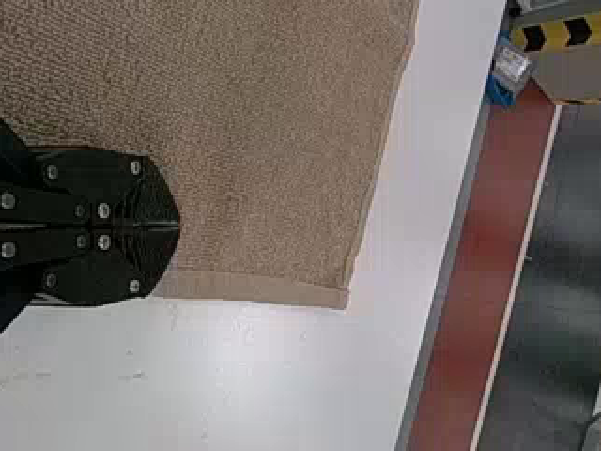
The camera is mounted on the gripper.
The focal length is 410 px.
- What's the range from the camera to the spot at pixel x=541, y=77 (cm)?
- I'd estimate 226.2 cm.
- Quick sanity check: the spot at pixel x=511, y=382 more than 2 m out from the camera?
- Yes.
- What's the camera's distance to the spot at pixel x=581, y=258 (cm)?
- 362.3 cm from the camera.
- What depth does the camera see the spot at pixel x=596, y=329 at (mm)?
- That's 4486 mm.
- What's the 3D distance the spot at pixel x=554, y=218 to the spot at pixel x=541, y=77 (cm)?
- About 117.2 cm.
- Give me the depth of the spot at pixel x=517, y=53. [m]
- It's 1.847 m away.
